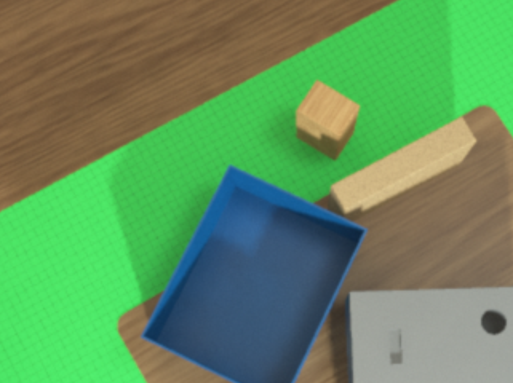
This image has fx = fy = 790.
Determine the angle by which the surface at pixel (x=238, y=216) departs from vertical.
90°
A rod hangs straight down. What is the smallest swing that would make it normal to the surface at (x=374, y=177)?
0°
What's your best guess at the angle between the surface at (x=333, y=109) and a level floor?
0°
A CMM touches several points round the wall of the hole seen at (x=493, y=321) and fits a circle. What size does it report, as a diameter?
0.026 m
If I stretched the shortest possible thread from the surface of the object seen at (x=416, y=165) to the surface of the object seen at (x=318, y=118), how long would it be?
0.042 m
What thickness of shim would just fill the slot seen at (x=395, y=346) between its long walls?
0.012 m
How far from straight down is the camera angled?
15°
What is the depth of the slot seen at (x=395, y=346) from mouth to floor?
0.005 m
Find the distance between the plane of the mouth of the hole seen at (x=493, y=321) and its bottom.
0.036 m
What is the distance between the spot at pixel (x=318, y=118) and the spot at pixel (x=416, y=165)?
0.112 m
